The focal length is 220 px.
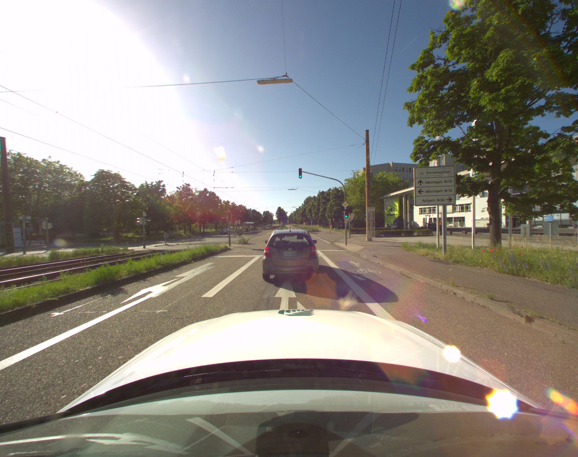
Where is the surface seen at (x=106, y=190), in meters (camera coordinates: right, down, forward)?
(-31.79, -6.11, 36.93)

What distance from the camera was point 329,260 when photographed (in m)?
10.2

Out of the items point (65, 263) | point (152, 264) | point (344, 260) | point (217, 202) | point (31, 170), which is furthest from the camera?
point (217, 202)

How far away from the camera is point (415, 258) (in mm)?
10003

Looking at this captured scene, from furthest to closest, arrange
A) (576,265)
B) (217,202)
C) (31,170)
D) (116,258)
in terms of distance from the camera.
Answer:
(217,202), (31,170), (116,258), (576,265)

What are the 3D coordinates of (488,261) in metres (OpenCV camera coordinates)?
(6.68, 1.16, 7.39)

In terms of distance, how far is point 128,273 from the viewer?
22.2ft

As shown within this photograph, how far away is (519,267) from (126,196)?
1961 inches

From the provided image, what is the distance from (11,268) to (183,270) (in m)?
8.55

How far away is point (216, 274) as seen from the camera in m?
7.52

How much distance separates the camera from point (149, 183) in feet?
140

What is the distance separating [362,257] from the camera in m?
11.3

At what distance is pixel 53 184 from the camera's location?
4108cm

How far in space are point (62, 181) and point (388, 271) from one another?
61.6m

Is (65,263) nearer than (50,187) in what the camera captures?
Yes

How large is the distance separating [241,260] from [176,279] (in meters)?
4.13

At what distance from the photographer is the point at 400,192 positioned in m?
43.8

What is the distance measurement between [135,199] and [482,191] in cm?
4947

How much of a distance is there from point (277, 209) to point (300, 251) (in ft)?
170

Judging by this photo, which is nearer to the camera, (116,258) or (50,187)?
(116,258)

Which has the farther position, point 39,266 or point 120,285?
point 39,266

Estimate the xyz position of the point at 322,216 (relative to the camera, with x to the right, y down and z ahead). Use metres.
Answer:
(9.04, -3.32, 66.16)

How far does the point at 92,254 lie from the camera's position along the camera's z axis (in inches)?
548
